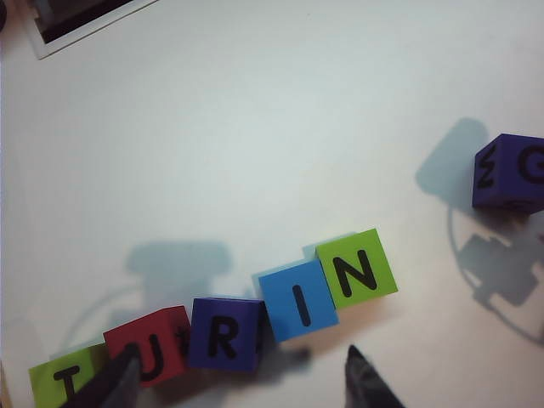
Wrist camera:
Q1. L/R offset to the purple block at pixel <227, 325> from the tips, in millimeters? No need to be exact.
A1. Left 31mm

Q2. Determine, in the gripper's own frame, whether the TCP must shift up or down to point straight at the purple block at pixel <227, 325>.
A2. Down

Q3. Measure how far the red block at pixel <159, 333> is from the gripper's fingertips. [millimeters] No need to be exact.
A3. 203mm

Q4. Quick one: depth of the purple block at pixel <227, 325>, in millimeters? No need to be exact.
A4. 291mm

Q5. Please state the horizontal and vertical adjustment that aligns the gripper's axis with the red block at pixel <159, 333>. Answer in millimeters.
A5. Left 77mm, then down 134mm

